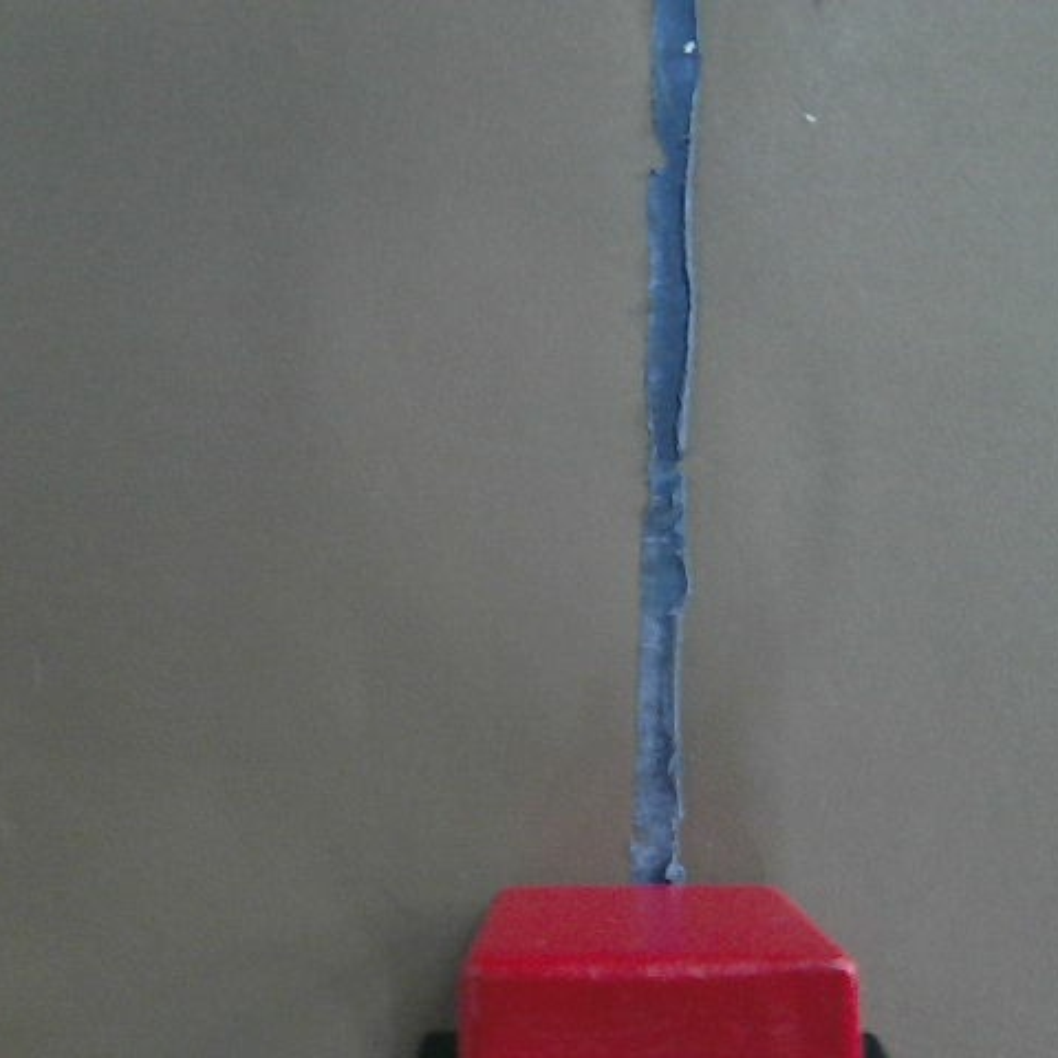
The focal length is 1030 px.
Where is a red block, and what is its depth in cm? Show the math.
Position in the image: (638, 970)
Opposite edges: (466, 972), (856, 972)
Size in pixels = 856 - 466 = 390 px
Real size ≈ 5.0 cm
Depth = focal length × real size / size in pixels = 1030 × 5.0 / 390 = 13.2 cm
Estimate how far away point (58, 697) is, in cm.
18.2
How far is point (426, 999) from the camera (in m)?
0.179
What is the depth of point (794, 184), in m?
0.196
